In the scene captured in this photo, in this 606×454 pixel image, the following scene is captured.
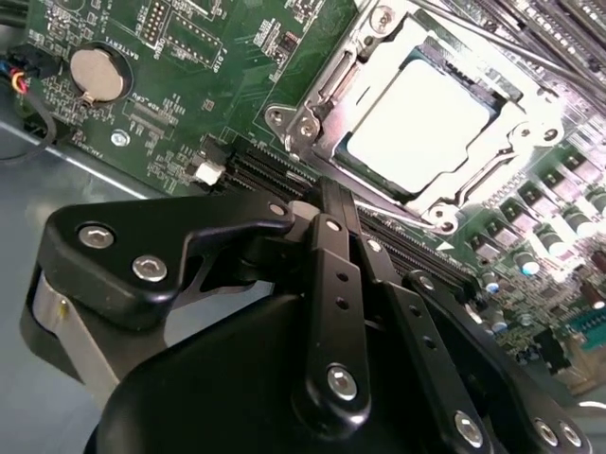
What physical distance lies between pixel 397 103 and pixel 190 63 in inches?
3.12

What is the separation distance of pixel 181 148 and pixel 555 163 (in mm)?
159

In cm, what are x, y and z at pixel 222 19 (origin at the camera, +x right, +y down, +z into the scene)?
(-2.8, -7.3, 13.3)

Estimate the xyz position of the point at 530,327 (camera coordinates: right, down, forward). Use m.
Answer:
(0.132, 0.059, 0.214)

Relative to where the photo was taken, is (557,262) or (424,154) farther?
(557,262)

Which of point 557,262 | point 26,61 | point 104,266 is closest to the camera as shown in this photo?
point 104,266

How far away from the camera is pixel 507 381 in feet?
0.285

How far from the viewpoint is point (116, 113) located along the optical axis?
0.157 metres

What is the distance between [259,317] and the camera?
7.8 centimetres

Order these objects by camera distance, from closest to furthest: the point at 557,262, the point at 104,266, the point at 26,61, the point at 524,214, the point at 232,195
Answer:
1. the point at 104,266
2. the point at 232,195
3. the point at 26,61
4. the point at 524,214
5. the point at 557,262

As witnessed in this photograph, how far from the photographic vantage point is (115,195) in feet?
0.543

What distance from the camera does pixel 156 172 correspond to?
0.565 ft

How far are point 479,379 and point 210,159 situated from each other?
0.383 feet

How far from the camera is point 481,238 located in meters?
0.176

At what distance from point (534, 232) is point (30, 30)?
8.99 inches

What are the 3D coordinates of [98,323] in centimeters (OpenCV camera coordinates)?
(-3.7, 1.8, 6.9)

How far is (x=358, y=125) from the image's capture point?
14.4 cm

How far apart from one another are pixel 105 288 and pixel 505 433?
0.087 metres

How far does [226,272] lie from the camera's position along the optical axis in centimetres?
10.7

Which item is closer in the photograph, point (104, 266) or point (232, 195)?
point (104, 266)

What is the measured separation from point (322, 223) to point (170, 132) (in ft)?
0.281

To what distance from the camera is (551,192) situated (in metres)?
0.158
